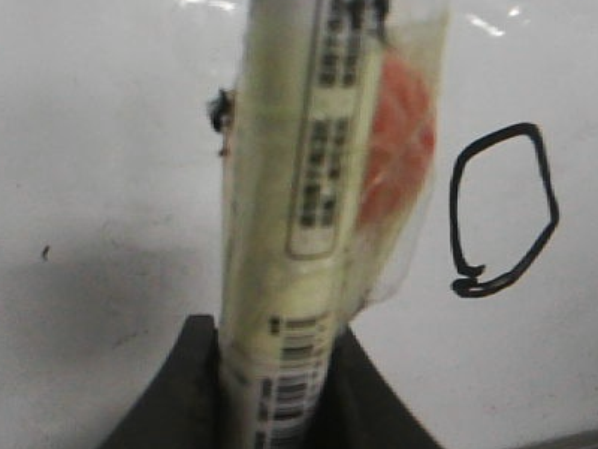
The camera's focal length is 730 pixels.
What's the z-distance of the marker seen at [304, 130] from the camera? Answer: ~7.5 centimetres
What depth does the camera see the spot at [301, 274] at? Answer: ~8.4 centimetres
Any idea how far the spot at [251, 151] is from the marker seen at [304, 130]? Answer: ~0.7 centimetres
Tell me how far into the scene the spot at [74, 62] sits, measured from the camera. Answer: ~13.7 centimetres
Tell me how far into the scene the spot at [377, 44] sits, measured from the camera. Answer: ~7.3 centimetres
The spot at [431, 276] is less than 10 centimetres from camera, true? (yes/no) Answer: no
